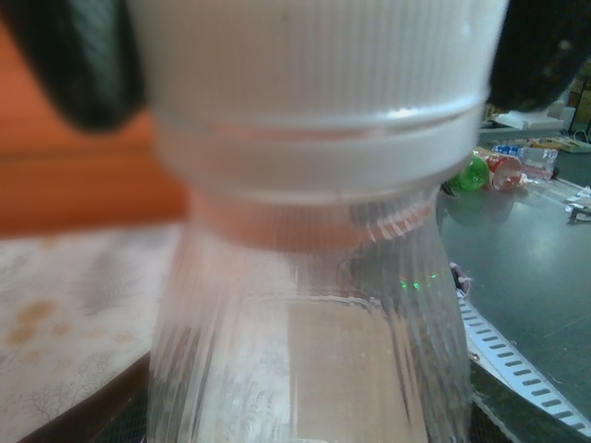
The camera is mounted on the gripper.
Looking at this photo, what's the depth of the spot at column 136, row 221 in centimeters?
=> around 66.3 cm
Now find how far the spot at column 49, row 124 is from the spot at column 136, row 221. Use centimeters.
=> around 20.8 cm
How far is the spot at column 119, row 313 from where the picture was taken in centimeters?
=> around 41.9 cm
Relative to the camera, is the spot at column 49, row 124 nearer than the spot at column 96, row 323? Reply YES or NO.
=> NO
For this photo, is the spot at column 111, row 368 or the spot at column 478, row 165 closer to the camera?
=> the spot at column 111, row 368
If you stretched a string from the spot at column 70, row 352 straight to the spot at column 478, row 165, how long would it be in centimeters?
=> around 72.2 cm
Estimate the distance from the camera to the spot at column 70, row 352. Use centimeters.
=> around 36.7 cm
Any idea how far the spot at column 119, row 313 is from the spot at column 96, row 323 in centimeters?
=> around 2.4 cm
